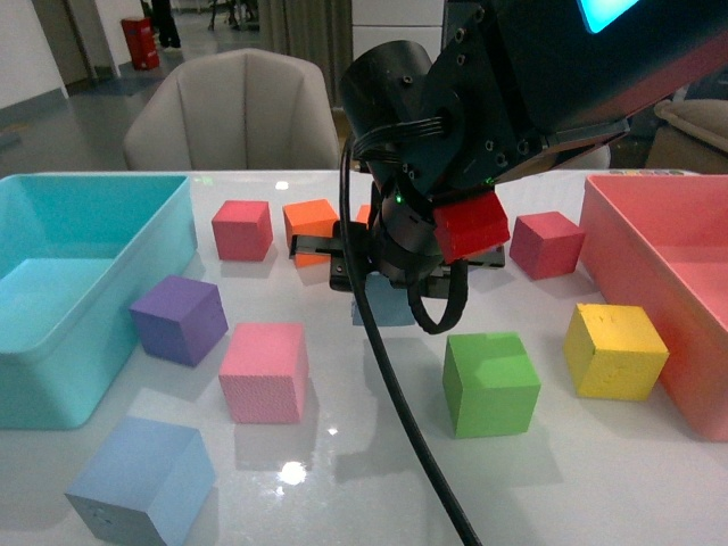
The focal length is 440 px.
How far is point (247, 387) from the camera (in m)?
0.353
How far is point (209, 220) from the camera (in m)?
0.588
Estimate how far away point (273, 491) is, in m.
0.329
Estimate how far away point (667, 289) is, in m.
0.399
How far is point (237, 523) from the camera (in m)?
0.324
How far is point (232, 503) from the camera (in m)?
0.336
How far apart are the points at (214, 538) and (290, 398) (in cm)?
11.1
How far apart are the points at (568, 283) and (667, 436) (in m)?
0.221
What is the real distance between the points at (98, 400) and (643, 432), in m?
0.484
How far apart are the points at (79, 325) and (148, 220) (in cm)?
16.3
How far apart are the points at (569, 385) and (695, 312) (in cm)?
12.0
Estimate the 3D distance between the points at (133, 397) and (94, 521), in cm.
15.0
